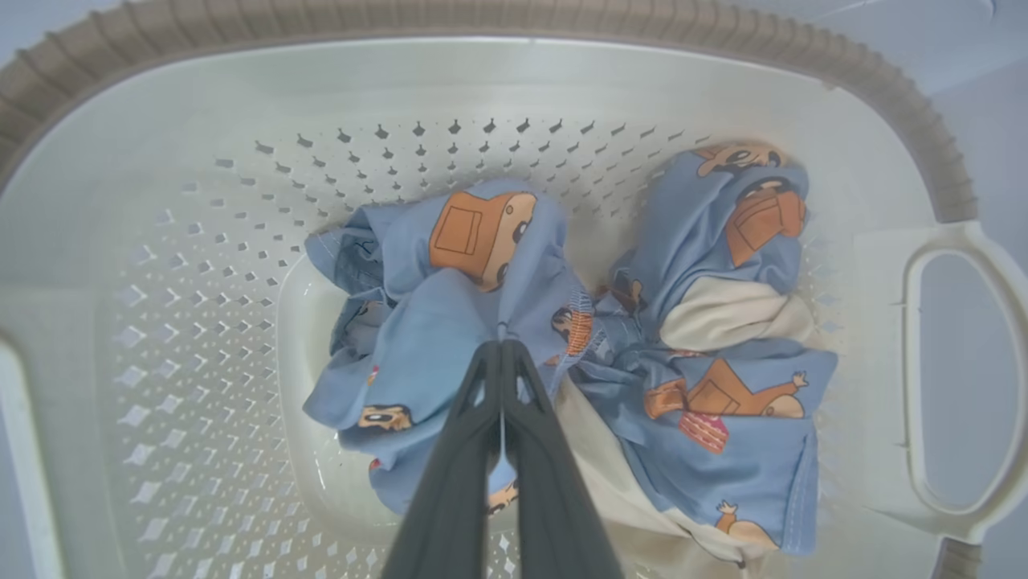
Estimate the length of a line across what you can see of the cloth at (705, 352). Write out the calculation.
Physical size: about 15.6 cm
Edge pixels: (684, 527), (731, 144)
Apparent size = sqrt((731 - 684)^2 + (527 - 144)^2) = 386 px
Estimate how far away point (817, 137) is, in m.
0.13
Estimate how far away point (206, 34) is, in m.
0.09
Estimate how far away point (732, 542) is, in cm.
15.9
